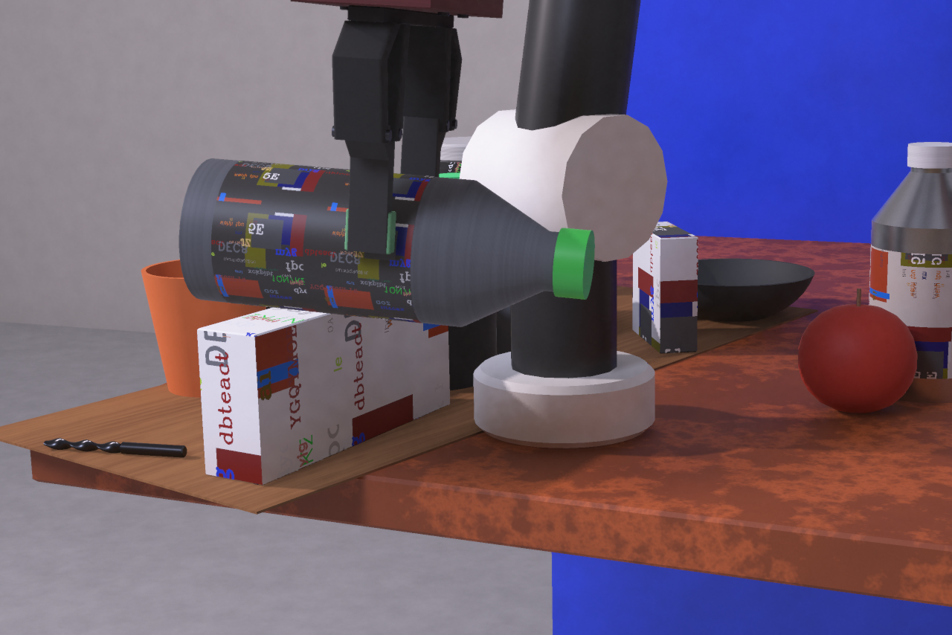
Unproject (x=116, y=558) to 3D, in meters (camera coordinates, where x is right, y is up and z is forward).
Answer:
(-0.669, -0.447, 2.785)

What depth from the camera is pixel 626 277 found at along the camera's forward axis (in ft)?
4.373

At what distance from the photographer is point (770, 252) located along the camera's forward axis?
145.0cm

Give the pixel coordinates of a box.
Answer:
(311, 387)

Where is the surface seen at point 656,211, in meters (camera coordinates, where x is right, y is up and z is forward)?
(0.100, 0.059, 0.827)

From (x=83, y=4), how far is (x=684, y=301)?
3.941 m

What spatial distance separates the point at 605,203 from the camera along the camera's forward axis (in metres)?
0.801

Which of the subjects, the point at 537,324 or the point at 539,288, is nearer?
the point at 539,288

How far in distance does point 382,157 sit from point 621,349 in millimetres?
468

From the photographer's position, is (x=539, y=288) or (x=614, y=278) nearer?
(x=539, y=288)

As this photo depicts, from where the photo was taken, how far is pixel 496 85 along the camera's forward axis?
4.153 meters

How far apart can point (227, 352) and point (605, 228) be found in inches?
8.28

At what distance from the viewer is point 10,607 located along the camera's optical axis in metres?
2.560

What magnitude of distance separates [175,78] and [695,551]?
4.041m

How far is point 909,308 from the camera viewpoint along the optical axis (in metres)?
0.892

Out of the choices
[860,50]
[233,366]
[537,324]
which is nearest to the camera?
[233,366]

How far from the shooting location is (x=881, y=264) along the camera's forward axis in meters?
0.904

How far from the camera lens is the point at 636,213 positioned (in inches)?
32.17
